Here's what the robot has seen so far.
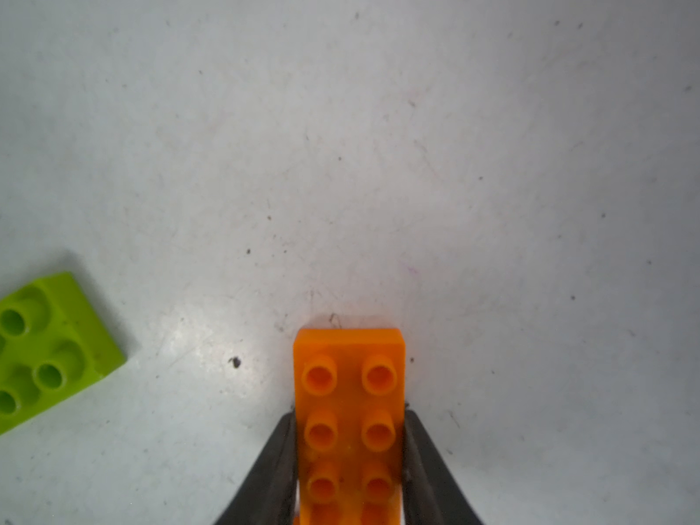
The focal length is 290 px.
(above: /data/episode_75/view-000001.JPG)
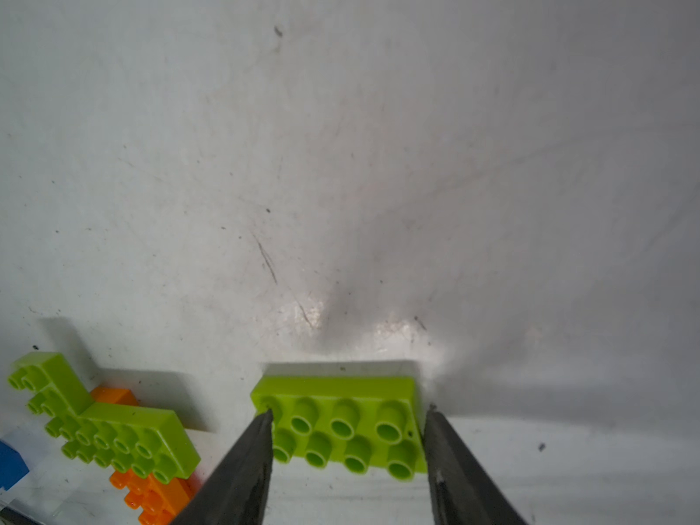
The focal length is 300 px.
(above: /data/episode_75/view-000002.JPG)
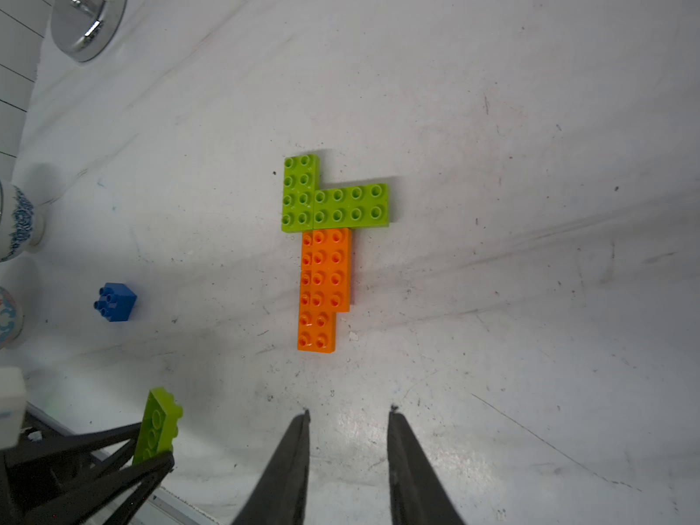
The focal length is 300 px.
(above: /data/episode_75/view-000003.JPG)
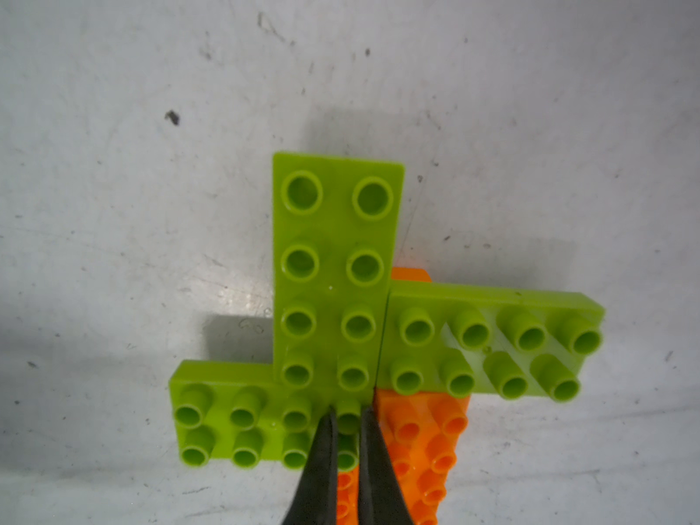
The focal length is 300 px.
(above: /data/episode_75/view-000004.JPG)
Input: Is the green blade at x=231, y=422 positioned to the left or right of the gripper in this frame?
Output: left
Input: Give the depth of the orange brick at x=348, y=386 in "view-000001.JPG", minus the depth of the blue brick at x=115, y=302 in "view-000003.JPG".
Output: -9.9 inches
